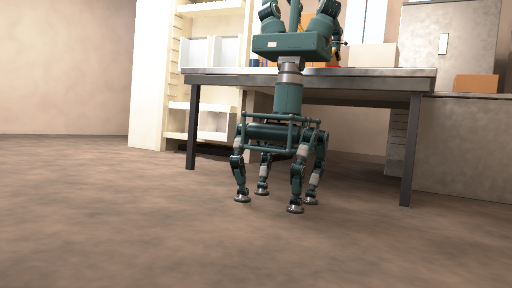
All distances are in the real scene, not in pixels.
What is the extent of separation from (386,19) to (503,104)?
10.318 ft

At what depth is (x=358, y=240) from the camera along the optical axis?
1396 millimetres

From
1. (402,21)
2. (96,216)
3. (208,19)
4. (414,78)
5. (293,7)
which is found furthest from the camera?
(208,19)

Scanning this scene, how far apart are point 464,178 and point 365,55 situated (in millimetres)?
1261

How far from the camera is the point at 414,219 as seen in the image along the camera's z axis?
6.019ft

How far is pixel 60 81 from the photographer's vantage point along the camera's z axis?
5.466 m

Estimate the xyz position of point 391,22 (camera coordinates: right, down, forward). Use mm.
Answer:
(2074, -1860, 5199)

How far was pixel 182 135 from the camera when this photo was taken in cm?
404.2

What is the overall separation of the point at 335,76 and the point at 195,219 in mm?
1356

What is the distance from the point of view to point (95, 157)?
3.180m

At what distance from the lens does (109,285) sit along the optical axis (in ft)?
2.836

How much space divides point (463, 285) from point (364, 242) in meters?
0.388

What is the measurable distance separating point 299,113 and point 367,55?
132.7 centimetres

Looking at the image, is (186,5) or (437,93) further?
(186,5)

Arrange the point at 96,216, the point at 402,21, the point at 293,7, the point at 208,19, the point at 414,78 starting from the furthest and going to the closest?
the point at 208,19 → the point at 402,21 → the point at 414,78 → the point at 293,7 → the point at 96,216

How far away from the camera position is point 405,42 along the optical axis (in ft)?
11.992

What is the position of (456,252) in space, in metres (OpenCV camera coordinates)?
(0.797, 0.431, 1.351)

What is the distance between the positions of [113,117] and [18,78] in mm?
1767

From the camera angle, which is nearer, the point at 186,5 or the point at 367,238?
the point at 367,238

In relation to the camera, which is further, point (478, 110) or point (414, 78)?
point (478, 110)

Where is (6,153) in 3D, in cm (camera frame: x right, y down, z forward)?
(-217.0, 8.3, 295.5)

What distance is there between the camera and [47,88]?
17.364 ft

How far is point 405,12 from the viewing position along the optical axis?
11.978ft
